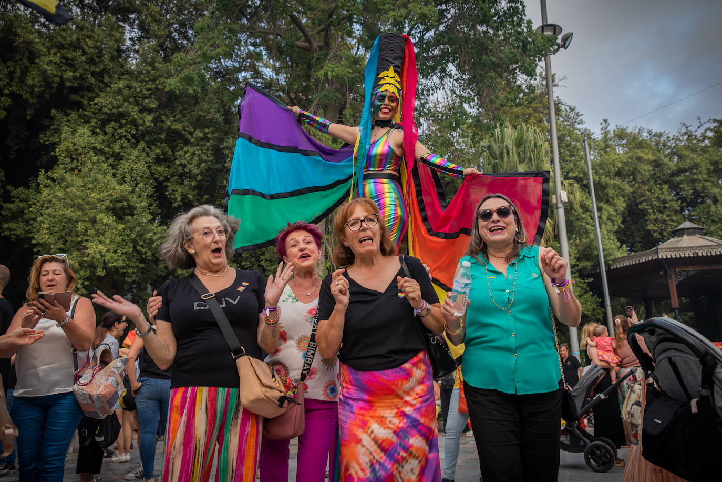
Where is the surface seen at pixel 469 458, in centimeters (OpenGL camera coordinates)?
(133, -265, -649)

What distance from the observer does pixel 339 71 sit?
12125 mm

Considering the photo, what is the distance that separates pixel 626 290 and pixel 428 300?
24084 mm

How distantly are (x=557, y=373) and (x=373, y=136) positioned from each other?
2.76 metres

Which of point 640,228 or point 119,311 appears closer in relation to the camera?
point 119,311

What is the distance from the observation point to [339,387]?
315cm

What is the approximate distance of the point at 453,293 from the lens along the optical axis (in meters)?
2.63

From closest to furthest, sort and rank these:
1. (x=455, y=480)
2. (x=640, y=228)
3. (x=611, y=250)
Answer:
1. (x=455, y=480)
2. (x=611, y=250)
3. (x=640, y=228)

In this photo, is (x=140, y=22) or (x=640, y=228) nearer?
(x=140, y=22)

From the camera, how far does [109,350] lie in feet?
16.0

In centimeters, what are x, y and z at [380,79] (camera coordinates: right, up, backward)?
(17, 146, -479)

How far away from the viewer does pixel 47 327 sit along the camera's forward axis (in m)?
3.82

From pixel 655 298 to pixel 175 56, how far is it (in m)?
24.7

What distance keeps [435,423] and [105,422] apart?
148 inches

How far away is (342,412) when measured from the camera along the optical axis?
2.64 m

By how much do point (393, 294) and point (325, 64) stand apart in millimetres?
10650

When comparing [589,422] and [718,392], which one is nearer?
[718,392]

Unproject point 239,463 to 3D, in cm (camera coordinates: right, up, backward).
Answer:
(-63, -115, -274)

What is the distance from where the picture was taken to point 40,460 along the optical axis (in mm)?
3527

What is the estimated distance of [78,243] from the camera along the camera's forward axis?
13.7 meters

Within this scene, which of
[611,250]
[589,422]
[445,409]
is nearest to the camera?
[445,409]

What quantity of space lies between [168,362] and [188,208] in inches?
601

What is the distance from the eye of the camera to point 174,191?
16328 millimetres
